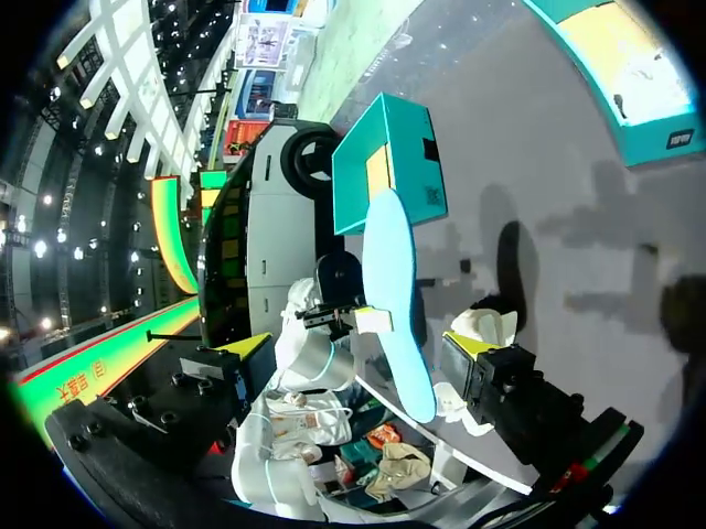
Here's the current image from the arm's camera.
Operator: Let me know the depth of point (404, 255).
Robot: 20.7 centimeters
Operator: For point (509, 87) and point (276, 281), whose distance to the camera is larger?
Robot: Point (276, 281)
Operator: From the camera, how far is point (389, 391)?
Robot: 73.1 centimeters
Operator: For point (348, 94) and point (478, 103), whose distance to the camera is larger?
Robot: Point (348, 94)
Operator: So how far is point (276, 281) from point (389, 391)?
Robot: 208.7 centimeters
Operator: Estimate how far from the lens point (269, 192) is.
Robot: 256.2 centimeters
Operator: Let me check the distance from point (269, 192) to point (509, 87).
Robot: 266.9 centimeters
